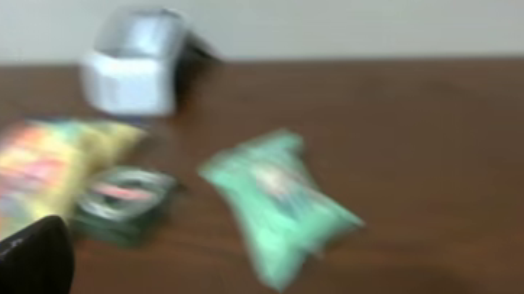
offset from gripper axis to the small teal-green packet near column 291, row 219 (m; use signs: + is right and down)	-0.006, 0.151
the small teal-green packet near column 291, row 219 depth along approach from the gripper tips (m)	0.185
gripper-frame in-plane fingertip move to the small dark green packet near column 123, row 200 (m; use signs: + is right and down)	-0.137, 0.164
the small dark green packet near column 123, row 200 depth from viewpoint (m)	0.364
